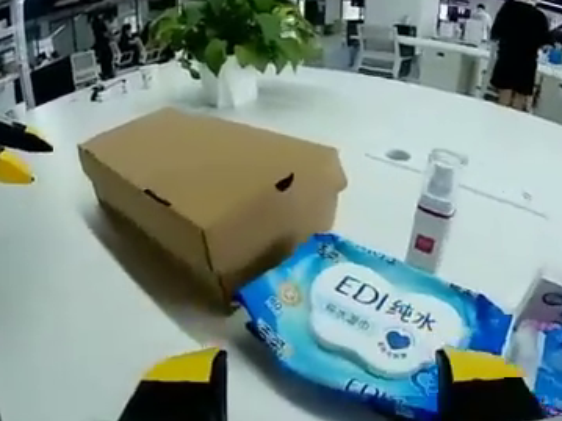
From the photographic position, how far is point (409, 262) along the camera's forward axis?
0.833 ft

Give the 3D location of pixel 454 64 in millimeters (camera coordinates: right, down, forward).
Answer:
(1544, -1351, 2499)

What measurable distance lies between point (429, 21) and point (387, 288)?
5829 millimetres

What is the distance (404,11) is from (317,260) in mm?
5633

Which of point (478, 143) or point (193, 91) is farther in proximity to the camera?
point (193, 91)

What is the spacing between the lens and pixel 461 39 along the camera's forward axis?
4.183 metres

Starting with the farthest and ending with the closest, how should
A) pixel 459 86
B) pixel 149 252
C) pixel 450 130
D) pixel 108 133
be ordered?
pixel 459 86 > pixel 450 130 > pixel 108 133 > pixel 149 252

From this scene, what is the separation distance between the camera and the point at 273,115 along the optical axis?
69.0 cm

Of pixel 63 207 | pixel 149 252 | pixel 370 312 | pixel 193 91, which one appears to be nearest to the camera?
pixel 370 312

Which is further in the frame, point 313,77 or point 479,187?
point 313,77

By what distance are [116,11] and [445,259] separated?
22.939ft

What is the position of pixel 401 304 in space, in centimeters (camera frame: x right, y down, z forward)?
(8.0, 6.4, 20.6)

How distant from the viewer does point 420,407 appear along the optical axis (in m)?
0.144

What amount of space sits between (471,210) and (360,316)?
24.6 cm

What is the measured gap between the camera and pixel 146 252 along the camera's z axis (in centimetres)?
32.8

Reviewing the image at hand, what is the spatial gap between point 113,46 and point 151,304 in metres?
6.551

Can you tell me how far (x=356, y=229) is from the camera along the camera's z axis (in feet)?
1.122

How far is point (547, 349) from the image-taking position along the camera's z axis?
141 mm

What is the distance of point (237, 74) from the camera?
2.355ft

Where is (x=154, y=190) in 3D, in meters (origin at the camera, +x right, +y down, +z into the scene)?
(-0.101, -0.016, 0.248)

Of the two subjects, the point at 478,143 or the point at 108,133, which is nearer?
the point at 108,133

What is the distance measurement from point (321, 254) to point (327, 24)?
19.663ft

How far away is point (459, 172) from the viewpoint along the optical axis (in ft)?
0.677
